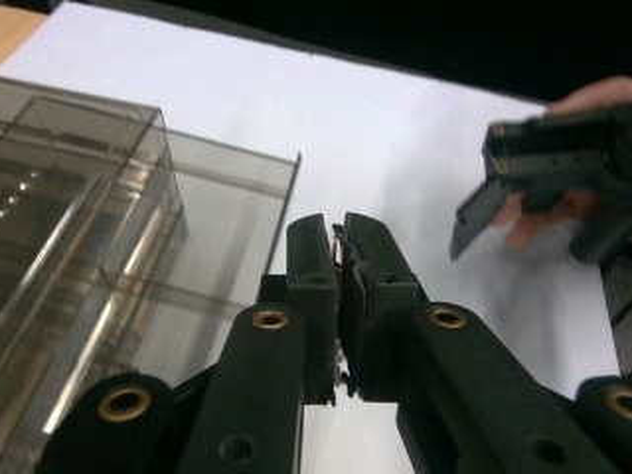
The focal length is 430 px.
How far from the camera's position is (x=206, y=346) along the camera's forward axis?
0.248 metres

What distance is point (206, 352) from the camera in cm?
24.6

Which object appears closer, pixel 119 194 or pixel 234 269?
pixel 119 194

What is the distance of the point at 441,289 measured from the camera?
11.43 inches

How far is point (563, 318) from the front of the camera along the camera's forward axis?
29.0 centimetres

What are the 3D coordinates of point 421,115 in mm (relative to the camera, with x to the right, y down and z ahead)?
(94, -108, 387)

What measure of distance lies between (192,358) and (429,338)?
20.4 centimetres

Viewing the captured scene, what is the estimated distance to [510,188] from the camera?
0.213 m

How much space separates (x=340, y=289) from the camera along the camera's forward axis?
96 millimetres

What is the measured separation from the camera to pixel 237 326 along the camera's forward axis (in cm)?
7.1

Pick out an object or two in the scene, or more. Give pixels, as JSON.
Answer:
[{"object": "box", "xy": [22, 259]}]

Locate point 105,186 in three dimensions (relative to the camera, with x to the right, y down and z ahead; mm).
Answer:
(-94, -22, 185)

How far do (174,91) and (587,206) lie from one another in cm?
32.3

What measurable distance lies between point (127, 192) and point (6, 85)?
85 millimetres

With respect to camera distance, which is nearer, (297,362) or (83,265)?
(297,362)

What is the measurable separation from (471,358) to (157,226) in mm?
197

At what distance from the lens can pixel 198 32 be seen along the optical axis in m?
0.413

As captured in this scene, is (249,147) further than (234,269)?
Yes
